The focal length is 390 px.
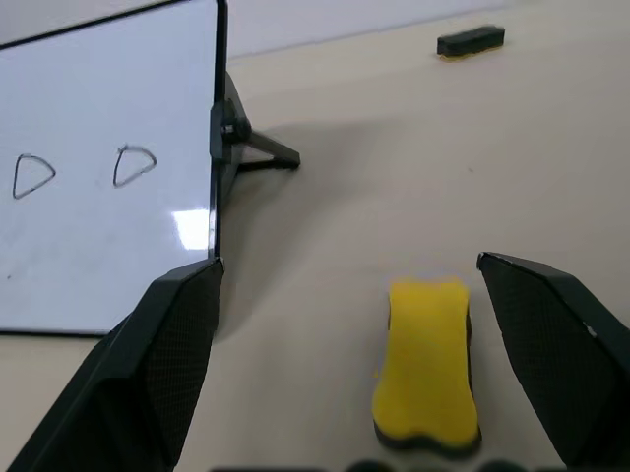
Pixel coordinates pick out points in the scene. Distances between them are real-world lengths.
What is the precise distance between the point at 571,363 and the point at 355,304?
12.5 cm

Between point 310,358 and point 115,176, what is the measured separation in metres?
0.162

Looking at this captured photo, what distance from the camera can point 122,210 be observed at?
227mm

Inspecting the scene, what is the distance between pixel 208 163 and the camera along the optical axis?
0.215 metres

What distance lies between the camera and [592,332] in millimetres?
63

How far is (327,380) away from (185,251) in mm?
100

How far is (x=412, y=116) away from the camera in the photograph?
323mm

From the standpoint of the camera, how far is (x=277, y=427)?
0.495 feet

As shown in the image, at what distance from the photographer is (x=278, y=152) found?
0.259m

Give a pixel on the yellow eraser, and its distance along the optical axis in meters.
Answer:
(425, 359), 0.145 meters

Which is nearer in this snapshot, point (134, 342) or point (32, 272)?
point (134, 342)

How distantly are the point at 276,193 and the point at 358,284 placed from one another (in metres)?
0.109

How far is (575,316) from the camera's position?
67 millimetres

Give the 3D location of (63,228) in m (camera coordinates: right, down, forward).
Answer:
(-0.153, -0.004, 0.238)

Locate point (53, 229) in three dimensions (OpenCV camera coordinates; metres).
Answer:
(-0.160, -0.004, 0.240)

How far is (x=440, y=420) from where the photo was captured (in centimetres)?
13.0

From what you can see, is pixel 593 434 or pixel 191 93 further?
pixel 191 93

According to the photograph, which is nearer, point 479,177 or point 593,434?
point 593,434
